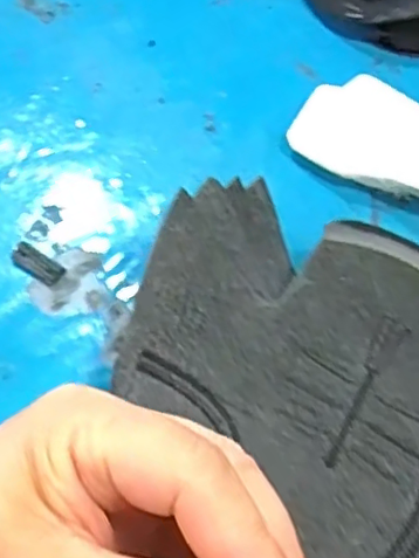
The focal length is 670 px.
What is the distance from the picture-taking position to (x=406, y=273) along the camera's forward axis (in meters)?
0.283

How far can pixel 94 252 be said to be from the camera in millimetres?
333

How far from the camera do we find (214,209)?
291 mm

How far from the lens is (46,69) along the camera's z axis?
379 mm

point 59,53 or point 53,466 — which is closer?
point 53,466

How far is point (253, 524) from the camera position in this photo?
0.164 m

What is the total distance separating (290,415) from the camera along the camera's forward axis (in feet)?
0.849

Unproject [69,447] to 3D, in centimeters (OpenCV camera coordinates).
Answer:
(-3.5, 4.2, 17.3)

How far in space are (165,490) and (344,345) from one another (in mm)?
124

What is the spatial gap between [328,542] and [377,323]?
0.279ft

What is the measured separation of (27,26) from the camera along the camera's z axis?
0.395m

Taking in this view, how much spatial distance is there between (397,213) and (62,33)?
0.221 metres

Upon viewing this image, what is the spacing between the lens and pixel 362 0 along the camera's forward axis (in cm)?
38.4

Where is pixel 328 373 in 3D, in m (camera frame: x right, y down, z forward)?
(0.047, 0.037, 0.265)

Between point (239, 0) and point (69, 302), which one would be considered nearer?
point (69, 302)

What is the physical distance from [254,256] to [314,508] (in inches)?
4.19

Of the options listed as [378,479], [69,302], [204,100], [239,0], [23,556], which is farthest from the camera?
[239,0]

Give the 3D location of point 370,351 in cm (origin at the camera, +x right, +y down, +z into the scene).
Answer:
(6.5, 2.9, 26.8)

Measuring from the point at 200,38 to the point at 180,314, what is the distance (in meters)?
0.200

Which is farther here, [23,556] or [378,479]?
[378,479]

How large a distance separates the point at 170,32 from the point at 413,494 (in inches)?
11.26

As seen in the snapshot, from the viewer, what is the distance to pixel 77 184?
1.150 ft

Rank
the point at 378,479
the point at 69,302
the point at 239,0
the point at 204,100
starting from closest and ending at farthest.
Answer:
the point at 378,479 < the point at 69,302 < the point at 204,100 < the point at 239,0
